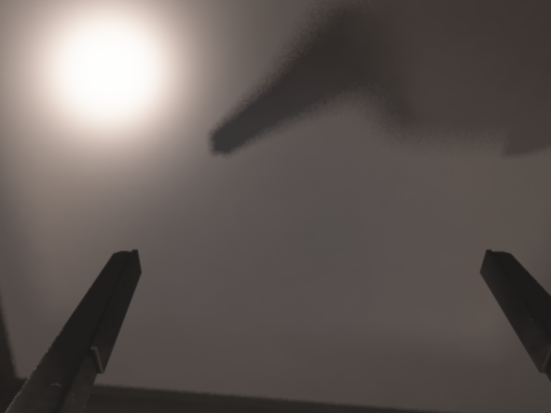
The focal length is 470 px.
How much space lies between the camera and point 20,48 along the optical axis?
0.14m

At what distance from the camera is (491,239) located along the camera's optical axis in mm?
172

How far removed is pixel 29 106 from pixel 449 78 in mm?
130

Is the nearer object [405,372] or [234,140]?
[234,140]

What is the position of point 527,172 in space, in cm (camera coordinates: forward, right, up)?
(15.8, 8.5, 1.1)

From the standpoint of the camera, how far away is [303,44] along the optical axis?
13.7 cm

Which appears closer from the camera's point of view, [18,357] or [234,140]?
[234,140]

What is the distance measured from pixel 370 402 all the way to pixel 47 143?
17.5 cm

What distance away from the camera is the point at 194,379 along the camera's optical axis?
21.1 centimetres

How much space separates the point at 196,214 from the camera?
16.6 cm

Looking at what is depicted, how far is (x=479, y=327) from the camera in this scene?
19.4 centimetres

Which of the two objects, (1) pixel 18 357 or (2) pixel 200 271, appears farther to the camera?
(1) pixel 18 357

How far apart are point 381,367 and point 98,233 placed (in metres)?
0.13

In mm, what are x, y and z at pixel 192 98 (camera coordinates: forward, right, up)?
(145, -26, 33)

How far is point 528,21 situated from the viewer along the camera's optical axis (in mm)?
134

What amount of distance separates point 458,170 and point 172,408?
160 millimetres

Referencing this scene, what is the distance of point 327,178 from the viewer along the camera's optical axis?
15.9cm
